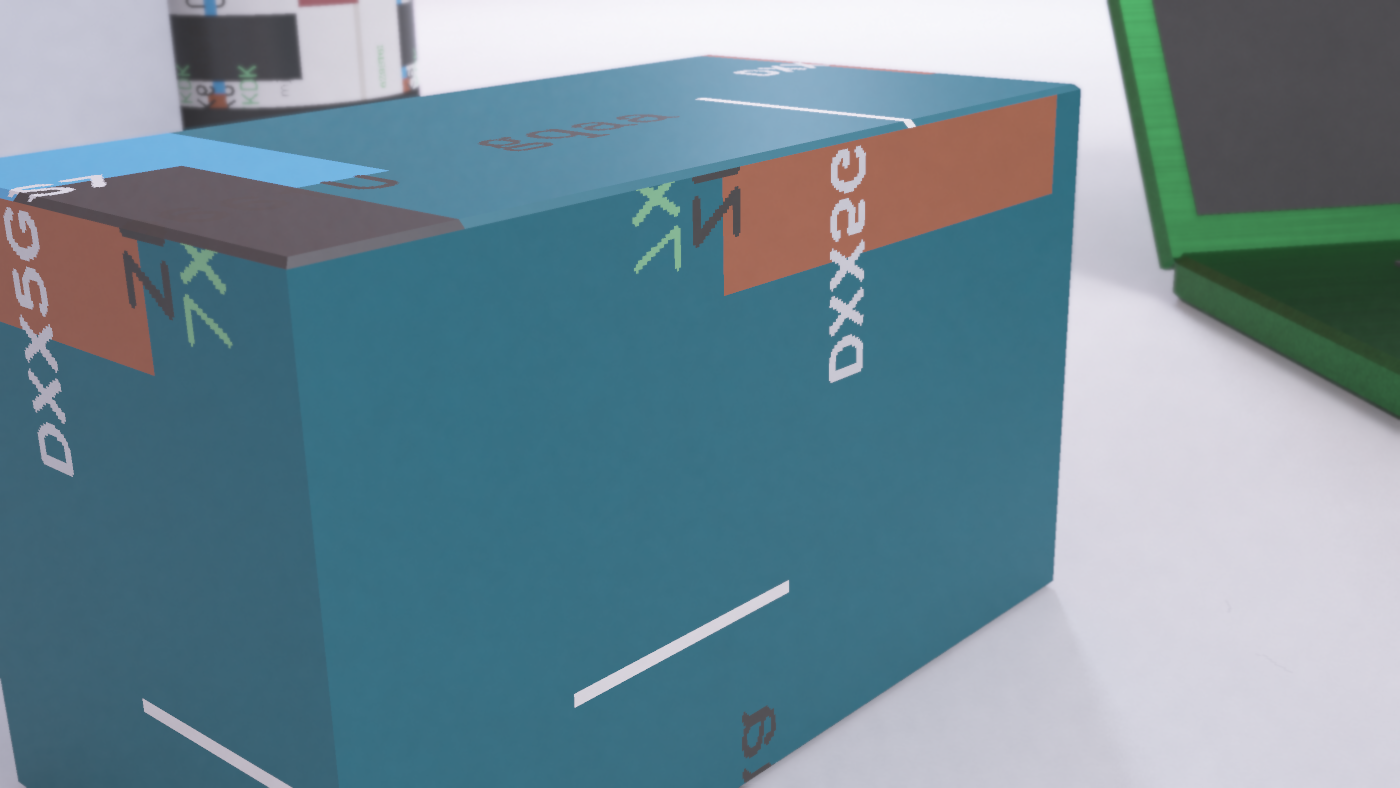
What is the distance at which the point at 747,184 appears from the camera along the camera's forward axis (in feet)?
0.569

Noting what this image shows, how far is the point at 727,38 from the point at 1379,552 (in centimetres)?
83.6

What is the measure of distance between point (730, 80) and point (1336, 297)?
0.632 feet

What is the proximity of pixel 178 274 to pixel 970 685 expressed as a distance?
0.410 feet

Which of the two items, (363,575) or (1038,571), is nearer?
(363,575)

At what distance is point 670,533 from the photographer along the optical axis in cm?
17.5

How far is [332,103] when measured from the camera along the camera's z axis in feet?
1.625

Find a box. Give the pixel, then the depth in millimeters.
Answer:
(525,424), 155 millimeters

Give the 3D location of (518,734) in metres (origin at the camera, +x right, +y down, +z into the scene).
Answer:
(-0.019, 0.035, 0.163)

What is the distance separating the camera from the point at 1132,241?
472mm

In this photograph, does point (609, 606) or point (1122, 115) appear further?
point (1122, 115)

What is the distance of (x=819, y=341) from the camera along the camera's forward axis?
0.189 metres

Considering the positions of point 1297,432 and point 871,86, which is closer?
point 871,86

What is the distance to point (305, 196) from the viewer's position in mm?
156

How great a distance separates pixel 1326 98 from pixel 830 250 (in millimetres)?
289

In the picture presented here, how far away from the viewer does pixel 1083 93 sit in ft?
2.535

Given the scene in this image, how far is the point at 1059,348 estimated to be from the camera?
235 millimetres

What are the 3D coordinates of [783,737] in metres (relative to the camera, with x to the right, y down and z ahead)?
(0.011, 0.043, 0.200)
